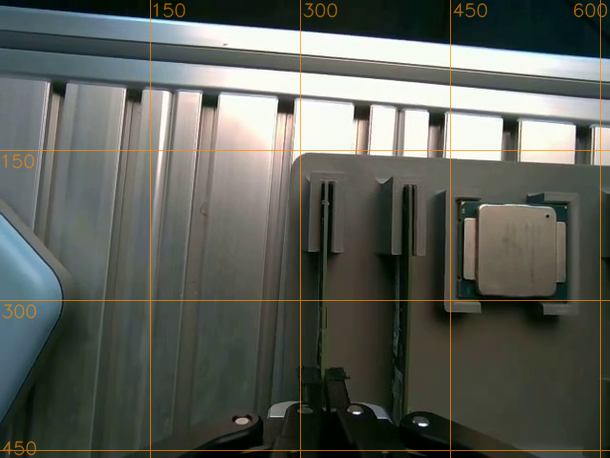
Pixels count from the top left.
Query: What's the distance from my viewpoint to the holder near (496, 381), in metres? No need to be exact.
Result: 0.18 m.
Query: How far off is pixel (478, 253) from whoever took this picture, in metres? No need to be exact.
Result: 0.17 m.
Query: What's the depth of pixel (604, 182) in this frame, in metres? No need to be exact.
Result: 0.19 m.
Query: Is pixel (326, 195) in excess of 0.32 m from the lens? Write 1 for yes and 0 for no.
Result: 0
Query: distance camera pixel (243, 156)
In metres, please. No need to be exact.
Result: 0.19 m.
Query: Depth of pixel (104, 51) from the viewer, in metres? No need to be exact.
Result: 0.20 m.
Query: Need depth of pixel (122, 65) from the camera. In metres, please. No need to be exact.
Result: 0.20 m.
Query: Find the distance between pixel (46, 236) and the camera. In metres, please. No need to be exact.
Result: 0.19 m.
